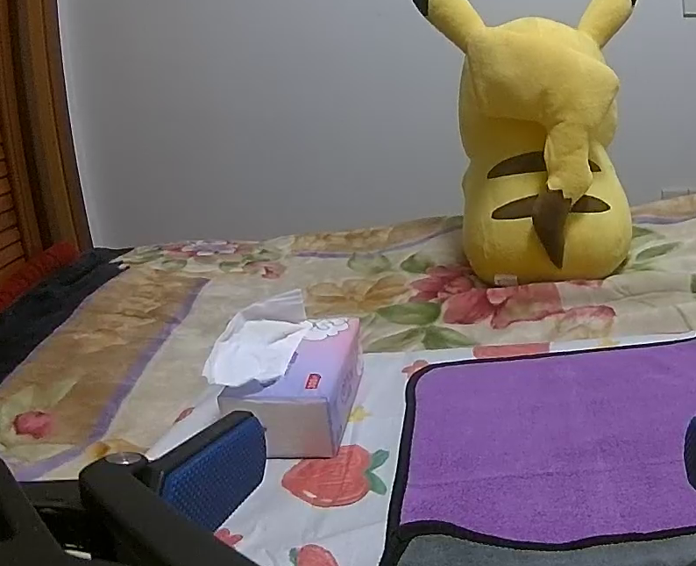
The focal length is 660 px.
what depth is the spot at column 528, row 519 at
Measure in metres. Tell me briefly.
Estimated at 0.40 meters.
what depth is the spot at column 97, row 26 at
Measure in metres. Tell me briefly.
Estimated at 1.88 meters.
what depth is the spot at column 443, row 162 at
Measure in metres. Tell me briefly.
Estimated at 1.87 meters.
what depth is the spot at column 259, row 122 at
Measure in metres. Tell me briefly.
Estimated at 1.91 meters.
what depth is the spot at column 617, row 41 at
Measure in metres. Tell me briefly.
Estimated at 1.68 meters.
